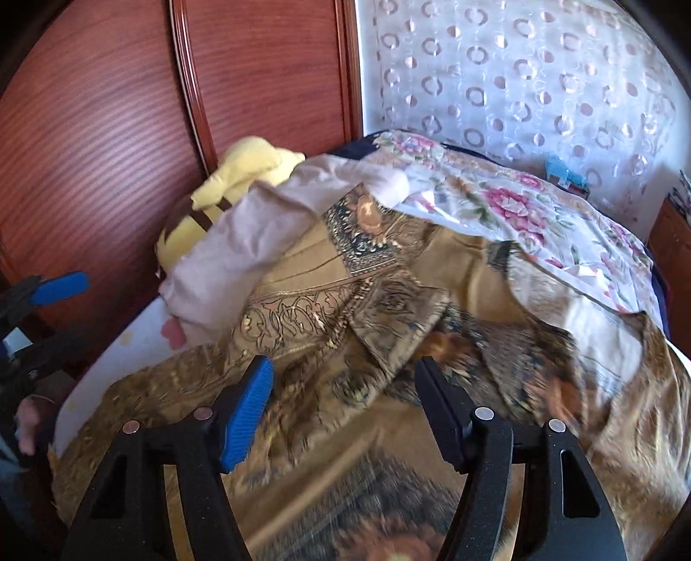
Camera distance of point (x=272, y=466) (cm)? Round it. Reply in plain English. It's 11 centimetres away.
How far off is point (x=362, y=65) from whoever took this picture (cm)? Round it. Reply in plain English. Roughly 140 centimetres from the viewpoint.
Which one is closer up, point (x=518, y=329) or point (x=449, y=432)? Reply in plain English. I'd say point (x=449, y=432).
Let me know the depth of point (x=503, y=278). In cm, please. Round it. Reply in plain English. 18 centimetres, roughly.
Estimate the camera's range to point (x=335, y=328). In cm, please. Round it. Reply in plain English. Around 17 centimetres.
